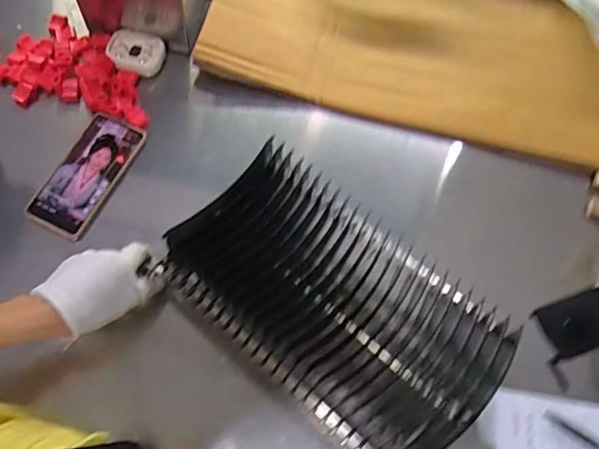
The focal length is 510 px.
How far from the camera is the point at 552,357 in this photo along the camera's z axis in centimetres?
58.3

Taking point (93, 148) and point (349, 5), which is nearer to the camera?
point (93, 148)

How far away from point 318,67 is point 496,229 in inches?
11.74

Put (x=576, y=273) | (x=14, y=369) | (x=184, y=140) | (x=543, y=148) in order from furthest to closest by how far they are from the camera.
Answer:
(x=184, y=140)
(x=543, y=148)
(x=576, y=273)
(x=14, y=369)

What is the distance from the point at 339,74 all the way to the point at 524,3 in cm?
27.8

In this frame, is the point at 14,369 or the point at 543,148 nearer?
the point at 14,369

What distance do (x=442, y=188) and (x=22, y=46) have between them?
57.0cm

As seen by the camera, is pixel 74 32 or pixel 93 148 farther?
pixel 74 32

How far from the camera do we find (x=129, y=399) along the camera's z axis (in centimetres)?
69.5

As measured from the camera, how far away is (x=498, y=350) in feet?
1.92

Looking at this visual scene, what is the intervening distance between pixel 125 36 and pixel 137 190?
0.49 metres

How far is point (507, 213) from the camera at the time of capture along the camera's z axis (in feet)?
2.12

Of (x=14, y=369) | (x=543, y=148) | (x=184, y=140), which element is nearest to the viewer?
(x=14, y=369)

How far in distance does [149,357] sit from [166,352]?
0.083ft

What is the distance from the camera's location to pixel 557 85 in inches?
27.37

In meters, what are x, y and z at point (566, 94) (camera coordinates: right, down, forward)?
(0.323, -0.160, 0.693)

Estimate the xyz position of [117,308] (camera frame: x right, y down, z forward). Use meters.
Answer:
(-0.175, 0.081, 0.468)

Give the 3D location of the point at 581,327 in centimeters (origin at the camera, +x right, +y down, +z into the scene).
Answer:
(33.9, 12.8, 68.4)

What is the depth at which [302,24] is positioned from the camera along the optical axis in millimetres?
705

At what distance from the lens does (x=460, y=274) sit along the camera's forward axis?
623 mm

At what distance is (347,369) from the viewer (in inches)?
22.60

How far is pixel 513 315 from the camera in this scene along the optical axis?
0.60 m

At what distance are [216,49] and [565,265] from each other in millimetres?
490
